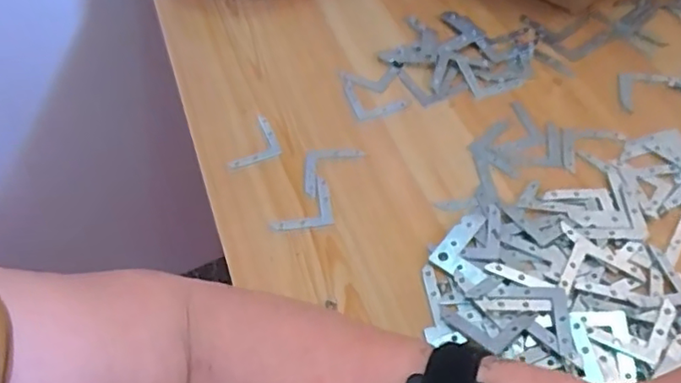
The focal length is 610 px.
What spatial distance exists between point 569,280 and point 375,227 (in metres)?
0.120

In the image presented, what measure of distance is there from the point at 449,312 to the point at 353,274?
0.061 meters

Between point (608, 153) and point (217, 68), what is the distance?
0.994ft

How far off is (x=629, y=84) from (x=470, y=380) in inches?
12.85

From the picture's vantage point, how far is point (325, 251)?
0.384 metres

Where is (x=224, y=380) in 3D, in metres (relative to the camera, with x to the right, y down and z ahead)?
(-0.053, 0.087, 0.273)

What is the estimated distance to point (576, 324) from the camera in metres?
0.339

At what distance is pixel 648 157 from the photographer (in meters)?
0.432

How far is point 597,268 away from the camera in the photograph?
1.206 feet

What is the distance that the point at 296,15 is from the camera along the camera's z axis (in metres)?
0.564

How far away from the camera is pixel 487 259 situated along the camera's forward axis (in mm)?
372

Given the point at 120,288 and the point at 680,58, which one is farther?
the point at 680,58

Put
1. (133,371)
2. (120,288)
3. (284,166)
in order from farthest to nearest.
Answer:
(284,166)
(120,288)
(133,371)

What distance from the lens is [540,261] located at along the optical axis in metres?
0.373

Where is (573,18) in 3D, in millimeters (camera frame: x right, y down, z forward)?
(199, -149, 538)

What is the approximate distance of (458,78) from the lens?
1.606 feet

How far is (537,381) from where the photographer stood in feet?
0.830

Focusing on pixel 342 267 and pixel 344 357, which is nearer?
pixel 344 357

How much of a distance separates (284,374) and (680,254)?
0.259 meters

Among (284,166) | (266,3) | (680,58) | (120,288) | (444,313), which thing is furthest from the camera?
(266,3)

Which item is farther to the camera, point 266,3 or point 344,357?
point 266,3

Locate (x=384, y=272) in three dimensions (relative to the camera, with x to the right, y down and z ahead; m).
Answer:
(0.027, 0.050, 0.374)

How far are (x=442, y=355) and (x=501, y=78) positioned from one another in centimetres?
28.3
